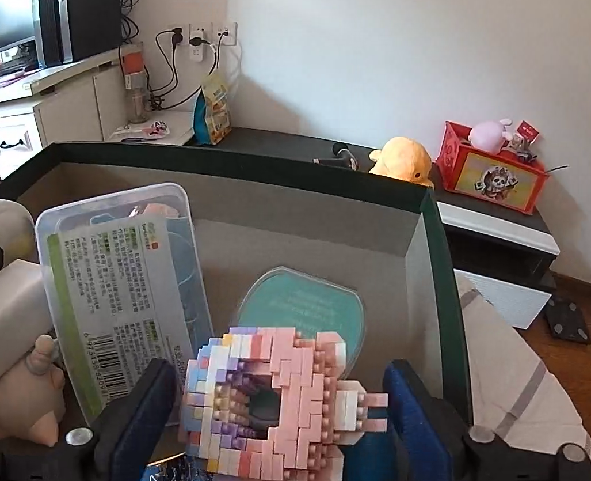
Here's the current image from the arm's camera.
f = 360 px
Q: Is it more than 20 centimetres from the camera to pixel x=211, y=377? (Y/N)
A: N
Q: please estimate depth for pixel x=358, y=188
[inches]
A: approx. 8 inches
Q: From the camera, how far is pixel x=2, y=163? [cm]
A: approx. 83 centimetres
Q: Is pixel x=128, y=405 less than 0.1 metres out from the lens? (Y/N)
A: Y
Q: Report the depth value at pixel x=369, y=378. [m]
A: approx. 0.16 metres
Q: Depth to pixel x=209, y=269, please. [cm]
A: approx. 21 centimetres
